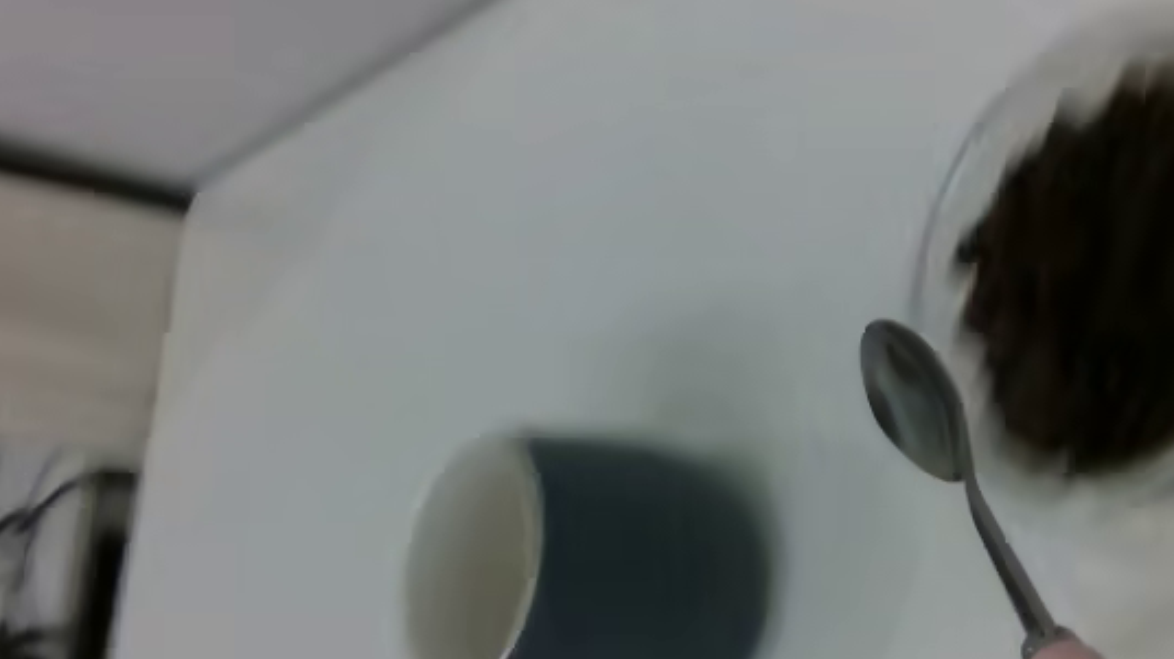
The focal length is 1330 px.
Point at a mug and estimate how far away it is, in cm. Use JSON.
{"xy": [590, 574], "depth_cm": 36.7}
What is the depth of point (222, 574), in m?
0.78
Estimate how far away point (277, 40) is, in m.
0.70
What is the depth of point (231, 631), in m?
0.76
